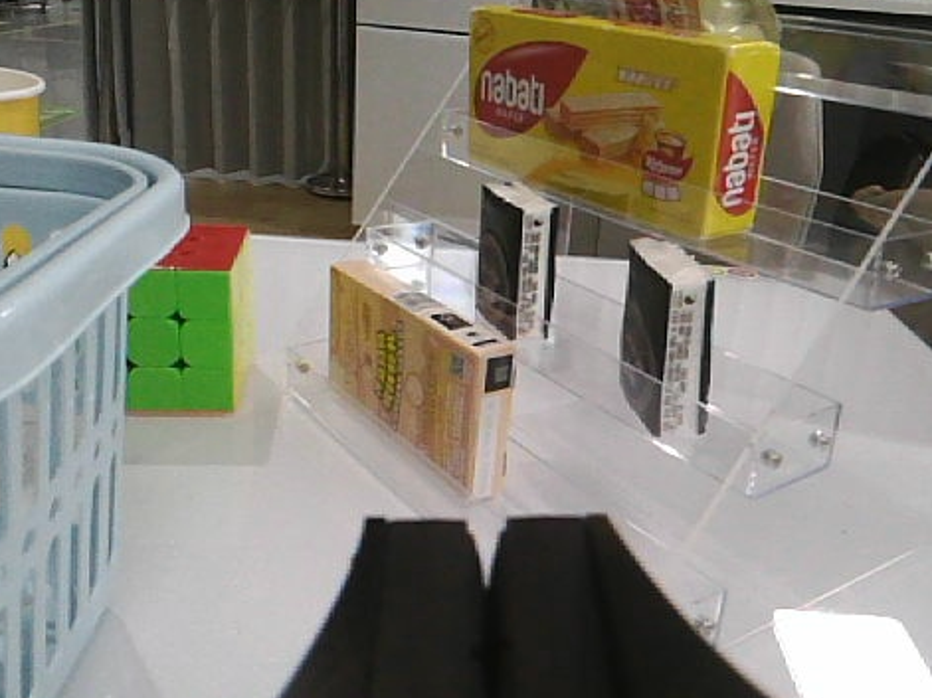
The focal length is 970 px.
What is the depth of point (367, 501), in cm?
50.1
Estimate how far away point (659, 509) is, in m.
0.511
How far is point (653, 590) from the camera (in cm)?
9.6
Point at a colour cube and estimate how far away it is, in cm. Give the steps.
Pixel: (188, 321)
Edge pixels: (188, 414), (191, 229)
Size in pixels = sqrt((191 - 188)^2 + (414 - 229)^2) = 185 px
Physical size ≈ 11.4 cm
Distance = focal length * physical size / size in pixels = 970 * 11.4 / 185 = 59.8 cm
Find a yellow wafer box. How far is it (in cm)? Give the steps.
Pixel: (626, 103)
Edge pixels: (603, 206), (628, 22)
Size in pixels = sqrt((628 - 603)^2 + (206 - 22)^2) = 186 px
Physical size ≈ 9.2 cm
Distance = focal length * physical size / size in pixels = 970 * 9.2 / 186 = 48.0 cm
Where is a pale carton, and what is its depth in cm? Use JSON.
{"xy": [418, 370], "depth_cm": 51.7}
